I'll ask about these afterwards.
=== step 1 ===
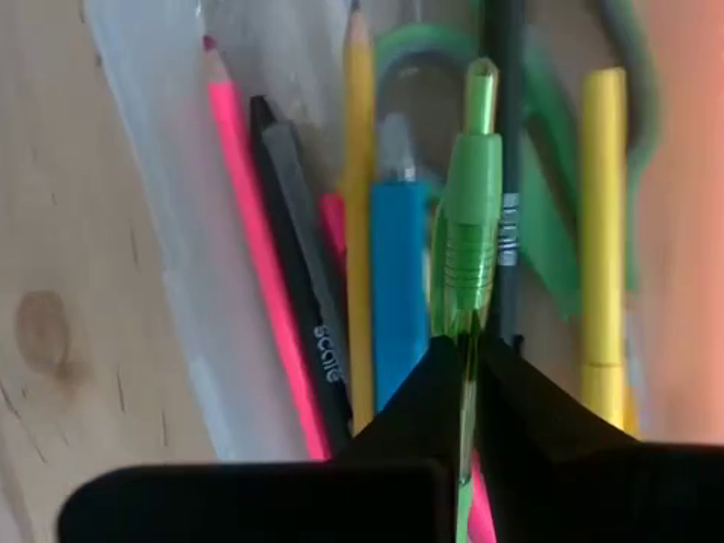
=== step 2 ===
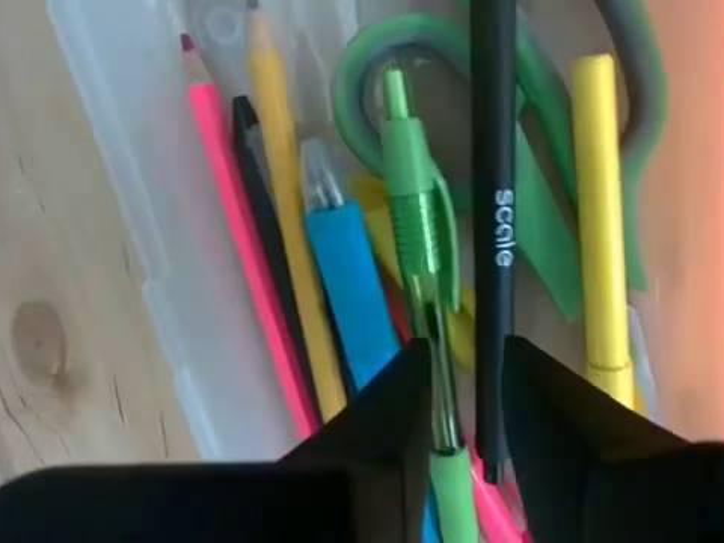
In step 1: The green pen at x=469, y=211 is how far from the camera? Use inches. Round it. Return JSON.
{"result_in": 4}

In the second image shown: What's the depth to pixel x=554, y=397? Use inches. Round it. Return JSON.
{"result_in": 3}

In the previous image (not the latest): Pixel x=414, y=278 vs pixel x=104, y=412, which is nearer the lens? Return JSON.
{"result": "pixel x=414, y=278"}

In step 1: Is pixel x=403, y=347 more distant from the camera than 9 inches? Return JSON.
{"result": false}

